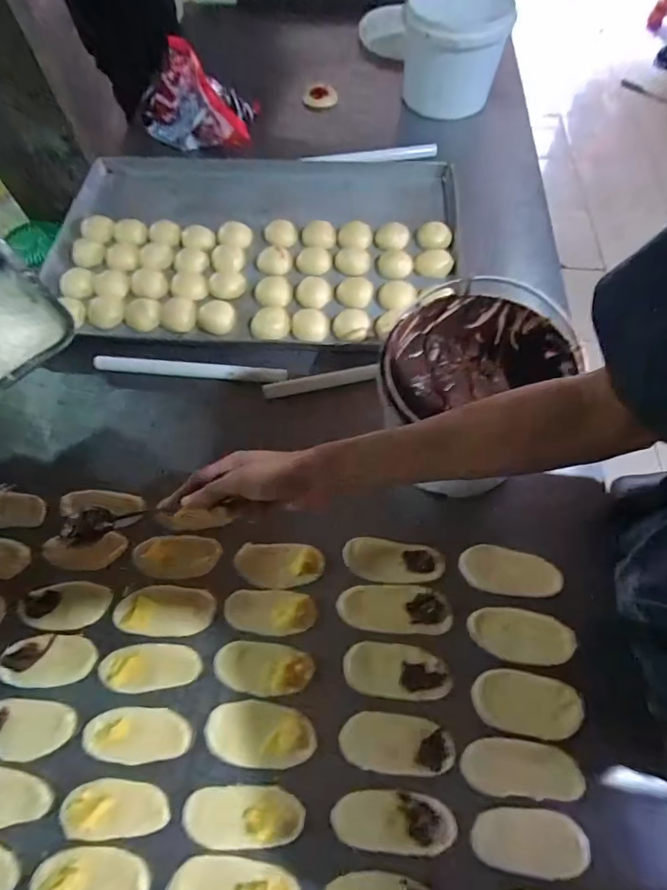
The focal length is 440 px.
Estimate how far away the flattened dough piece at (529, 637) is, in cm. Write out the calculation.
Opposite edges: (467, 625), (577, 647)
Real span: about 13.2 cm
Span in the image = sqrt((577 - 467)^2 + (647 - 625)^2) = 112 px
Depth = focal length * real span / span in the image = 440 * 13.2 / 112 = 51.9 cm
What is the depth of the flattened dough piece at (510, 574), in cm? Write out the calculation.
Opposite edges: (458, 561), (563, 585)
Real span: about 13.5 cm
Span in the image = sqrt((563 - 458)^2 + (585 - 561)^2) = 108 px
Depth = focal length * real span / span in the image = 440 * 13.5 / 108 = 55.0 cm
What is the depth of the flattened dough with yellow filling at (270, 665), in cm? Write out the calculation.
Opposite edges: (213, 663), (314, 673)
Real span: about 11.7 cm
Span in the image = sqrt((314 - 213)^2 + (673 - 663)^2) = 101 px
Depth = focal length * real span / span in the image = 440 * 11.7 / 101 = 51.0 cm
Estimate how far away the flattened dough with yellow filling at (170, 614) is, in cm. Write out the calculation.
Opposite edges: (113, 611), (216, 611)
Real span: about 12.6 cm
Span in the image = 216 - 113 = 103 px
Depth = focal length * real span / span in the image = 440 * 12.6 / 103 = 53.8 cm
